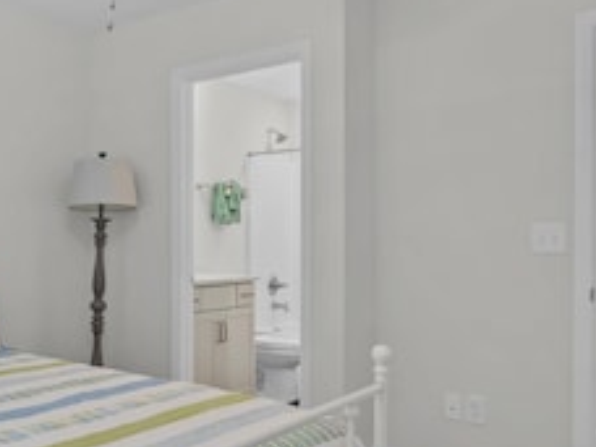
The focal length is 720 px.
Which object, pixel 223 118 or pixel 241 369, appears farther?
pixel 223 118

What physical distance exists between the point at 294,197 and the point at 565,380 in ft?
9.48

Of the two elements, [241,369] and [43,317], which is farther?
[241,369]

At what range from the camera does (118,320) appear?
4.13 meters

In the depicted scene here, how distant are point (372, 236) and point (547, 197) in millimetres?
759

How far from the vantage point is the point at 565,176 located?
134 inches

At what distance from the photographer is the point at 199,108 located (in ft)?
17.3

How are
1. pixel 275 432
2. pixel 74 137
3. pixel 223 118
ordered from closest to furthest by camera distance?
pixel 275 432
pixel 74 137
pixel 223 118

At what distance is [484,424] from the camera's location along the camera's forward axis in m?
3.53

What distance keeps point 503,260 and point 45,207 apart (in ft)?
7.42

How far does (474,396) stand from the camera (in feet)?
11.7

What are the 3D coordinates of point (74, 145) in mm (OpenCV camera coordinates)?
(-1308, -463, 4045)

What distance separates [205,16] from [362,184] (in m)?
1.20

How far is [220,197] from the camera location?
5490mm

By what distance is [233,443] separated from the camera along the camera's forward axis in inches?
60.7

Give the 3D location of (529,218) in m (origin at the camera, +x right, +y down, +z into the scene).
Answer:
(0.92, -0.01, 3.48)

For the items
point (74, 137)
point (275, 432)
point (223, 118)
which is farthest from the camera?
point (223, 118)

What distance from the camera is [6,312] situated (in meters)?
3.54

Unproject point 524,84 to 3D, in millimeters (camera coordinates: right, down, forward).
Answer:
(898, -587, 3510)

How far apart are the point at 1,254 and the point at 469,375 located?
2.32 m

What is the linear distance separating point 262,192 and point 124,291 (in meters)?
2.04

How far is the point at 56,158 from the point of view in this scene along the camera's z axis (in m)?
3.89
